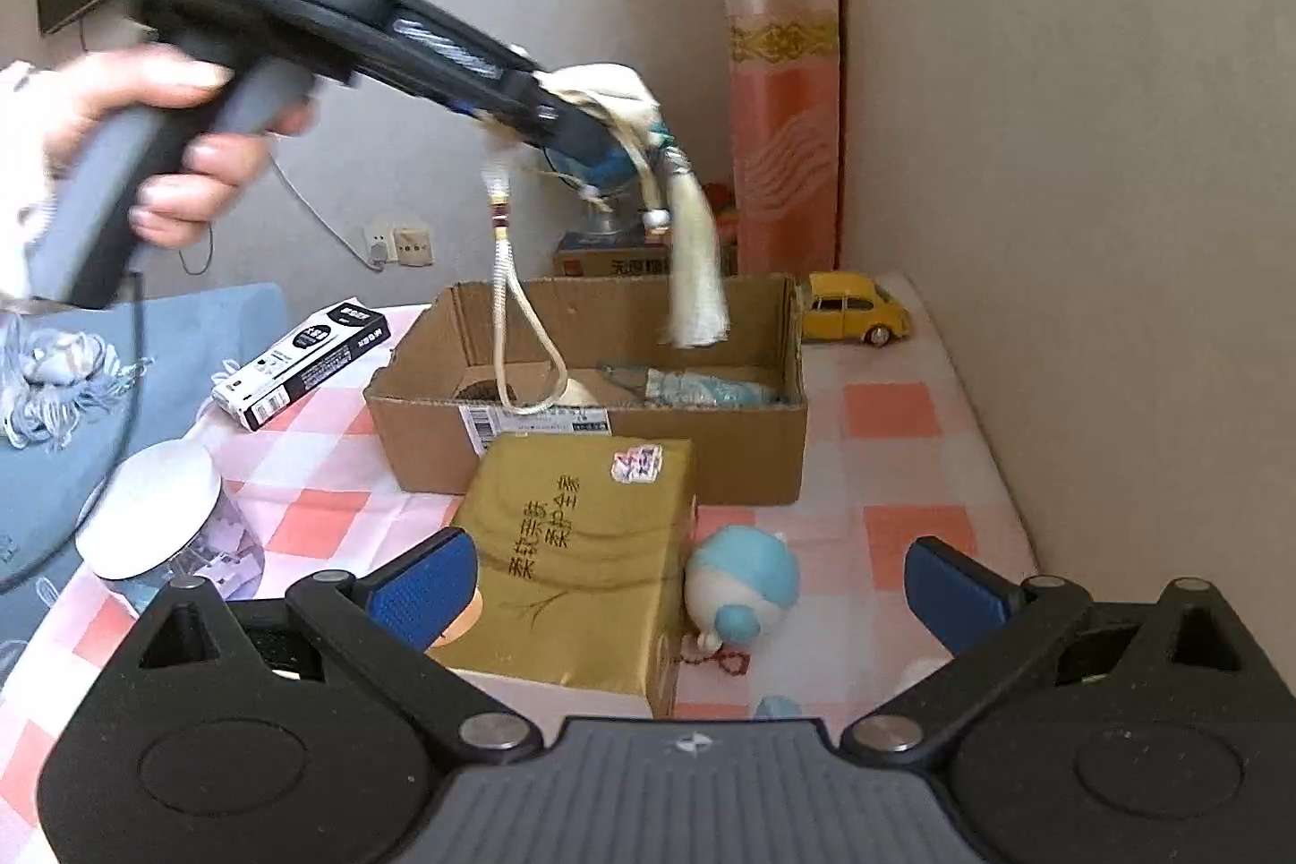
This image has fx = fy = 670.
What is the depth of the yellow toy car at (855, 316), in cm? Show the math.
Actual size: about 4.8 cm
Edges: (853, 339), (860, 274)
Apparent size = sqrt((860 - 853)^2 + (339 - 274)^2) = 65 px
Distance = focal length * actual size / apparent size = 670 * 4.8 / 65 = 49.5 cm
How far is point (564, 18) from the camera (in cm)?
112.9
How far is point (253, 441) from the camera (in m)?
0.409
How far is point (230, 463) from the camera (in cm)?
39.0
